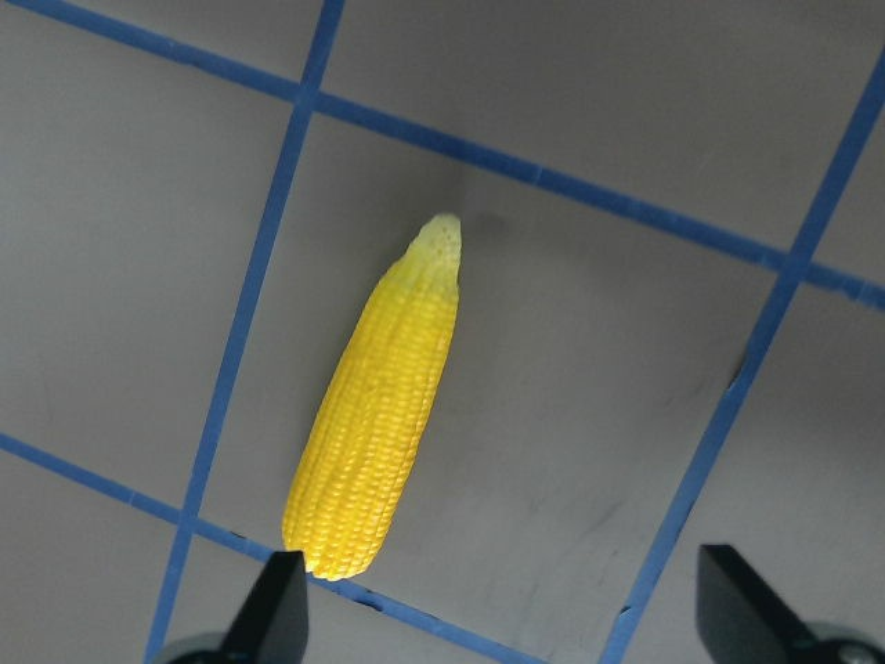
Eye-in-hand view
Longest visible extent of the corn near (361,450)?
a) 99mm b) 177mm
b
